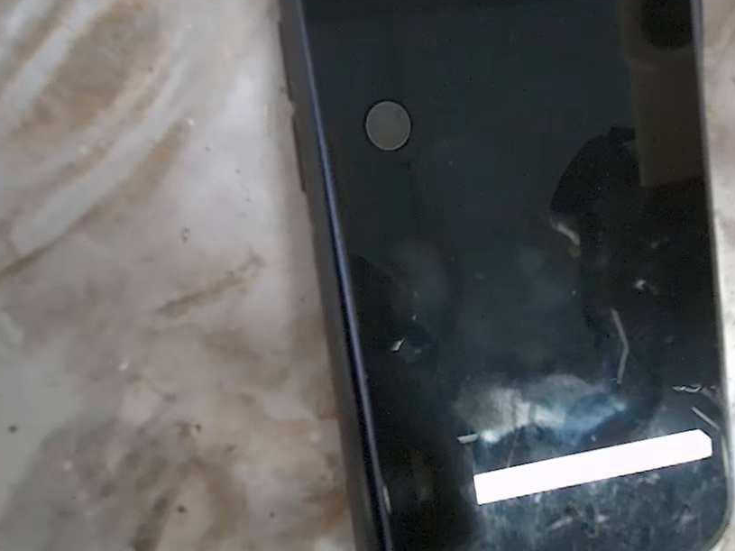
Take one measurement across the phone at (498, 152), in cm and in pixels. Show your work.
True size ≈ 7.6 cm
Endpoints: (301, 177), (704, 128)
Size in pixels = sqrt((704 - 301)^2 + (177 - 128)^2) = 406 px
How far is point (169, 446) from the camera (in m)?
0.10
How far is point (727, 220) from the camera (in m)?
0.14
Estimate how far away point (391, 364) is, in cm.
10.4
